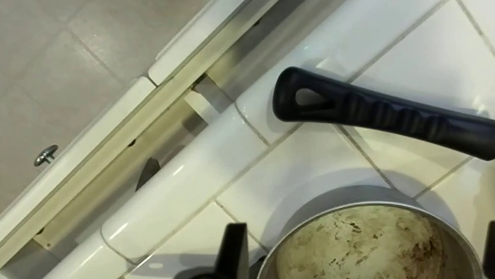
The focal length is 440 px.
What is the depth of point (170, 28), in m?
1.258
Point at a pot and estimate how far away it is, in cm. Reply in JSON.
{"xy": [370, 266], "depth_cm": 37.0}
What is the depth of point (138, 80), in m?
0.373
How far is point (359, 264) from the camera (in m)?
0.369
